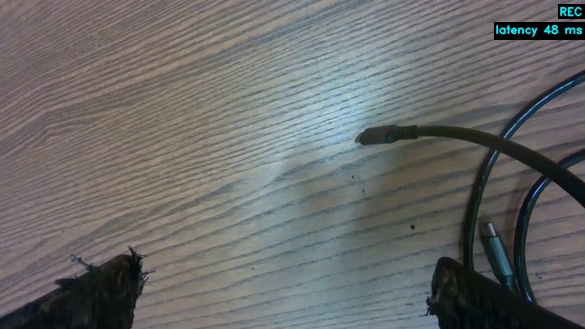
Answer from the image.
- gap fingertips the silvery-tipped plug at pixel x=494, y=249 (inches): 5.2
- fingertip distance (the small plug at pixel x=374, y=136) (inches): 4.4
